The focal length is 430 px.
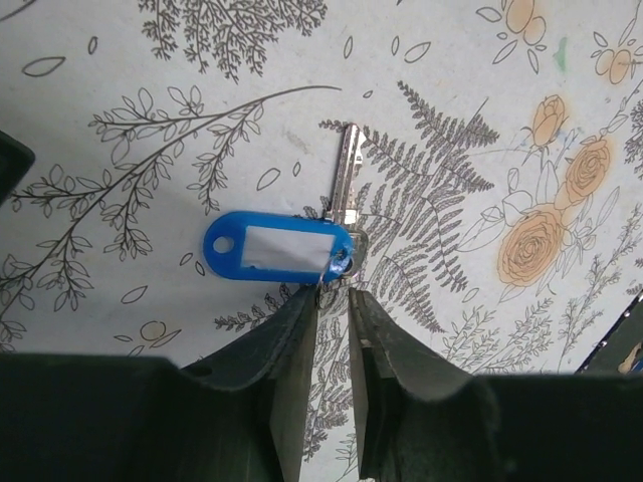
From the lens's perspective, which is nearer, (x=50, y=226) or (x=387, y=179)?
(x=50, y=226)

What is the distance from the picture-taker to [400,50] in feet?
0.422

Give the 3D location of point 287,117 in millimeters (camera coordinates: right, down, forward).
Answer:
(-9, -35, 124)

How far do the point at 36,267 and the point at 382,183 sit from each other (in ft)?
0.338

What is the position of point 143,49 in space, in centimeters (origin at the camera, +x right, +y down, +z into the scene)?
(-4.2, -4.5, 10.3)

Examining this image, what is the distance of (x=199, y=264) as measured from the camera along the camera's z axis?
0.430ft

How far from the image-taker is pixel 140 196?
0.381 feet

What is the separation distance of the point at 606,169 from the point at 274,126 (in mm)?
158

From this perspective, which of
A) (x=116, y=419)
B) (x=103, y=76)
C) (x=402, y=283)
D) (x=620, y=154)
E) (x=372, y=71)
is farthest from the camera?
(x=620, y=154)

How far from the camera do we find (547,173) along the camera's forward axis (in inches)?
6.92

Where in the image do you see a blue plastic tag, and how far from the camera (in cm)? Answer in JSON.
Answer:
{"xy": [276, 248], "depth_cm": 13.7}

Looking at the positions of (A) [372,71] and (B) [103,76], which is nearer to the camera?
(B) [103,76]

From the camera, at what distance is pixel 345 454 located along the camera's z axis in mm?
198

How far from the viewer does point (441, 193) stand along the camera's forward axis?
158 mm

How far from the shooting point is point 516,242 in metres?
0.186

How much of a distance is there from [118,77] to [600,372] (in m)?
0.310

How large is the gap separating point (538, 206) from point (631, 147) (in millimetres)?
57

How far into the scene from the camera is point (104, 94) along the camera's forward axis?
4.08 inches
